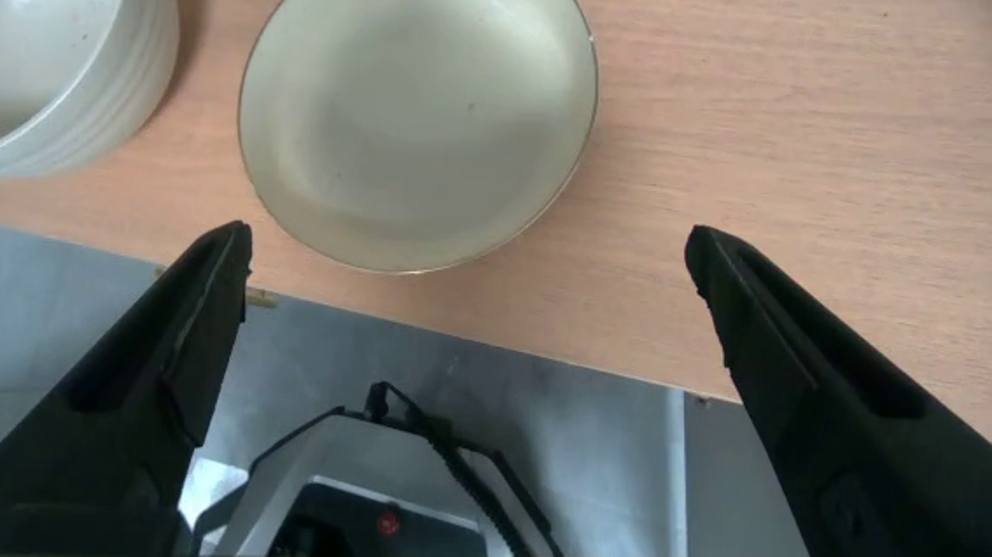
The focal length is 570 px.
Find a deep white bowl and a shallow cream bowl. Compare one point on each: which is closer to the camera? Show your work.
Deep white bowl: pixel (13, 48), depth ~ 29.6 cm
Shallow cream bowl: pixel (419, 104), depth ~ 26.3 cm
Comparison: 26.3 < 29.6
Closer: shallow cream bowl
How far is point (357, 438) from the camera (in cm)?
83.8
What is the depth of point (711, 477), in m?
0.713
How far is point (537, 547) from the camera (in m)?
0.761
